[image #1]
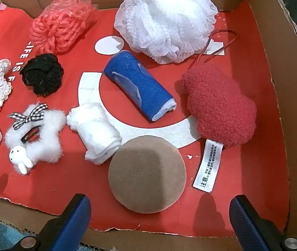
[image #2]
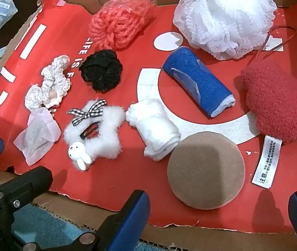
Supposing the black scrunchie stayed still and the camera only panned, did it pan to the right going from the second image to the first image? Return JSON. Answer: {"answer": "yes"}
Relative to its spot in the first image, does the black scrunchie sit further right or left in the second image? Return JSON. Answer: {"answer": "right"}
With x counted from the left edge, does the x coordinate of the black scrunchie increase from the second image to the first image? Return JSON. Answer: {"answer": "no"}
